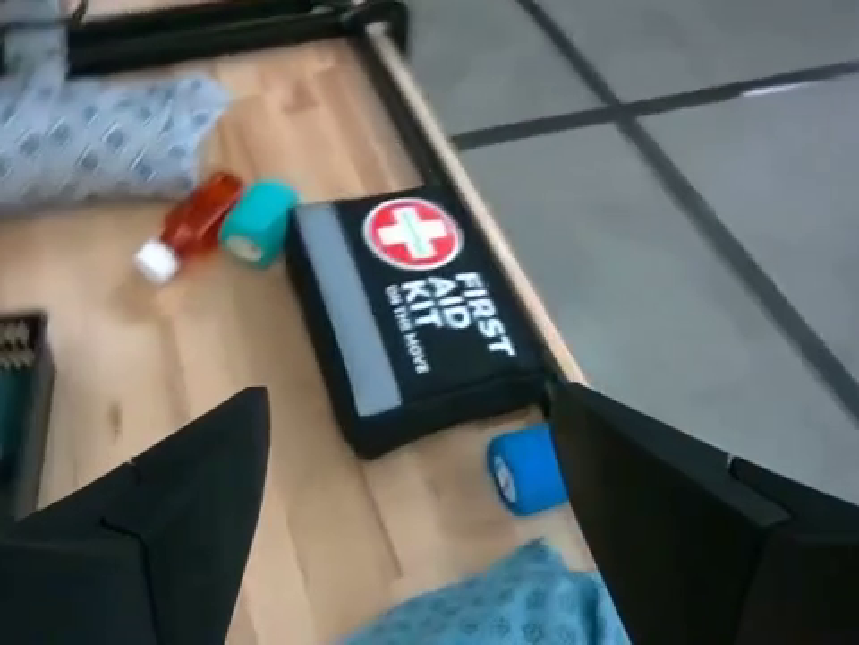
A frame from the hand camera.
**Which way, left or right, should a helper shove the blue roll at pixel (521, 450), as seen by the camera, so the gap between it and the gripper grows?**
right

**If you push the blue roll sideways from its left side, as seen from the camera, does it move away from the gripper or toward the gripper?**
away from the gripper

